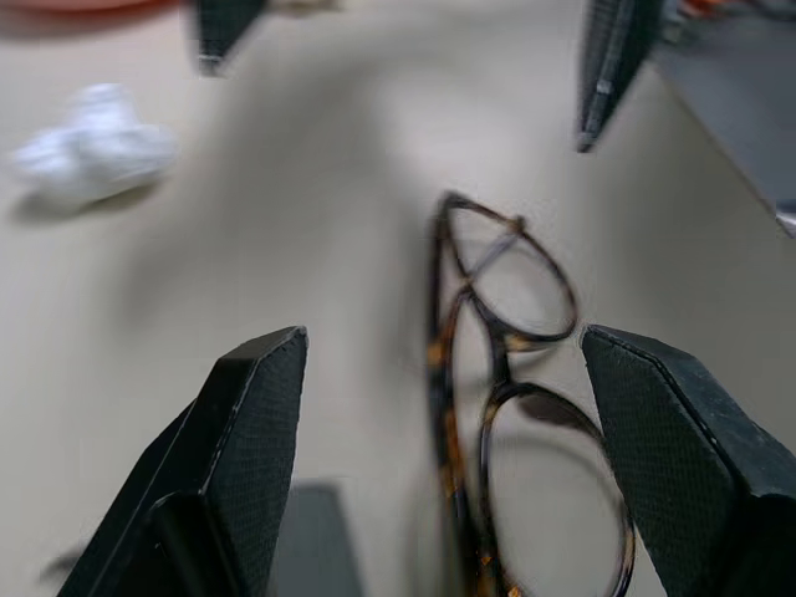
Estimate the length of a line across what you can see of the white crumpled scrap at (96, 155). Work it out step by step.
Actual size ≈ 5.2 cm
Edge pixels: (46, 202), (138, 118)
Apparent size = √((138 − 46)² + (202 − 118)²) = 125 px
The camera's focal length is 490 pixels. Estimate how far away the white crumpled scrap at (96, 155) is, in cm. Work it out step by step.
Distance from the camera = focal length × actual size / apparent size = 490 × 5.2 / 125 = 20.4 cm
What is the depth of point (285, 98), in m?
0.215
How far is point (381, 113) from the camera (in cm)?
20.7
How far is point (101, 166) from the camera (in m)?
0.186
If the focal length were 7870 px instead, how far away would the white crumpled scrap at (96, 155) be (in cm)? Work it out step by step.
Distance from the camera = focal length × actual size / apparent size = 7870 × 5.2 / 125 = 327.4 cm
